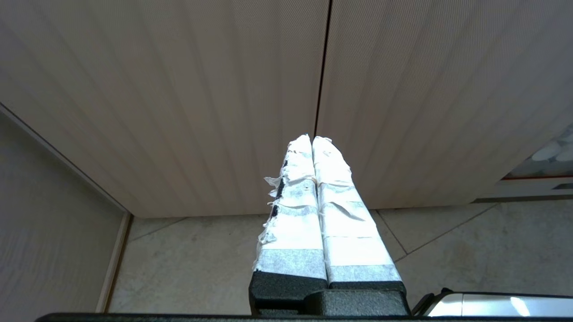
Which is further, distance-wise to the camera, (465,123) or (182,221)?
(182,221)

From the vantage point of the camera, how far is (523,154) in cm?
53.2

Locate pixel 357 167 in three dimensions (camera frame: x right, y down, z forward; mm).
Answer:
(131, 4, 543)

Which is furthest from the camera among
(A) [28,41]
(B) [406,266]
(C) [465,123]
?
(B) [406,266]

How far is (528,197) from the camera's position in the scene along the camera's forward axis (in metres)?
0.779

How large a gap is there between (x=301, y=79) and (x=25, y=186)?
0.472 m

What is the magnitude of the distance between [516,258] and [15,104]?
1013mm

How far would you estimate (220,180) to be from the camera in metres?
0.561

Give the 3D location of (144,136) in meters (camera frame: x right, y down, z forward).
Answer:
(-0.213, -0.043, 0.436)

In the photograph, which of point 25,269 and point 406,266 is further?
point 406,266

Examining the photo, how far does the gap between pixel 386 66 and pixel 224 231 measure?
0.564 m

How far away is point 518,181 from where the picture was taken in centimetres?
69.6

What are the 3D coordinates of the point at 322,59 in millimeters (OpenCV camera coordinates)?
(41, -119, 329)

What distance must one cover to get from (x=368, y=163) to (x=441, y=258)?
36.4 centimetres

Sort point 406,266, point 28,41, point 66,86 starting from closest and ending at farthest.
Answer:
point 28,41
point 66,86
point 406,266

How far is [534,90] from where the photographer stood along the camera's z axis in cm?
38.7

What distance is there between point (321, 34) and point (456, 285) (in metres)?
0.674

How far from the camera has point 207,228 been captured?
747 mm

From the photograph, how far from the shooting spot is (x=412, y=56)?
331 millimetres

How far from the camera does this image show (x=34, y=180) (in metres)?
0.478

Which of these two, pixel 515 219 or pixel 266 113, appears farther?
pixel 515 219

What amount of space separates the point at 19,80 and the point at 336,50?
369mm

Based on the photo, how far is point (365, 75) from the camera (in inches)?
13.87
